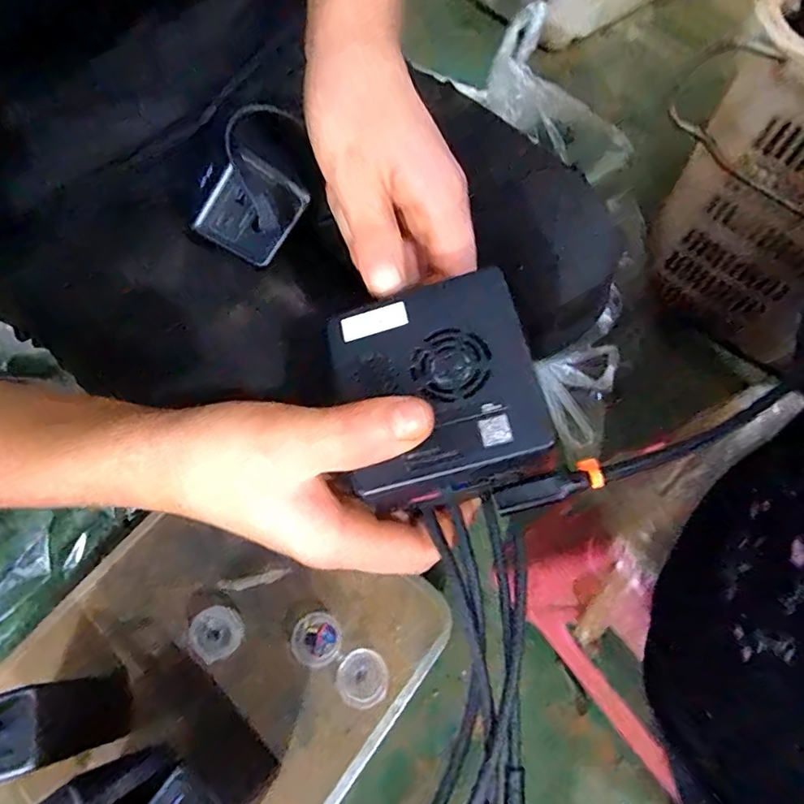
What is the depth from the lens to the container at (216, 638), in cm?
43.6
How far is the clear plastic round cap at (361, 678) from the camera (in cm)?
42.9
